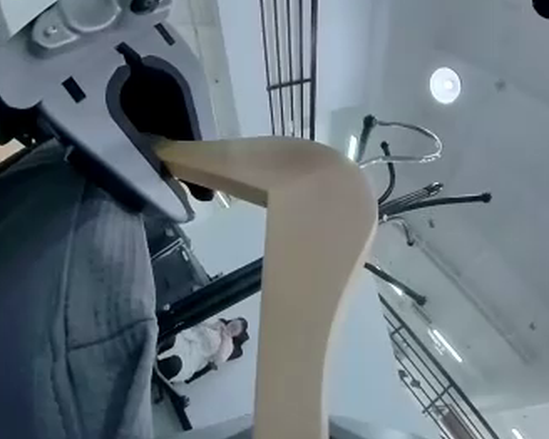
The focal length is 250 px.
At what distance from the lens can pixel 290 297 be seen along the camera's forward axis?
0.284 feet

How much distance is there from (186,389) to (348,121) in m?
5.280

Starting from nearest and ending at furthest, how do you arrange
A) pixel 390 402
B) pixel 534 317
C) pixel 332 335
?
pixel 332 335 < pixel 390 402 < pixel 534 317

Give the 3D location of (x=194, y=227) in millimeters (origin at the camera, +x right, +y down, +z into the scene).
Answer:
(-1139, 82, 3646)

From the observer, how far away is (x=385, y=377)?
236.1 centimetres

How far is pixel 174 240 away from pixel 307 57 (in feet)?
10.385

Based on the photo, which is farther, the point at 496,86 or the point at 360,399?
the point at 496,86

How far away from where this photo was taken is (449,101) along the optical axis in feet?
11.006

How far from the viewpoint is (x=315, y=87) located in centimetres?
407.0

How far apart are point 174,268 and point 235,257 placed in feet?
2.930

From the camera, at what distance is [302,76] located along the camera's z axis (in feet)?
12.554

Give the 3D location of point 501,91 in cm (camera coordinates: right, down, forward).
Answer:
(322.8, -218.6, 289.4)

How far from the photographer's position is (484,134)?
3358 millimetres

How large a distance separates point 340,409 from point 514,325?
407.8cm

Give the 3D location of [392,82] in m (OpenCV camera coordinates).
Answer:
(2.034, -2.605, 4.279)

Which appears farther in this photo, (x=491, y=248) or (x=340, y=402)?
(x=491, y=248)

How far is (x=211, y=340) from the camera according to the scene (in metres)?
2.332

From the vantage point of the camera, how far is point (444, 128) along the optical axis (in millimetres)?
3943

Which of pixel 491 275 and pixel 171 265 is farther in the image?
pixel 491 275

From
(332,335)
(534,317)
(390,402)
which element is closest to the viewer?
(332,335)

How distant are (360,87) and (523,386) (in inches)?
263.62

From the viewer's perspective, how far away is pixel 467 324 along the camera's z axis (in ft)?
13.718

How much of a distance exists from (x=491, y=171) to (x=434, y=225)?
172.7 centimetres
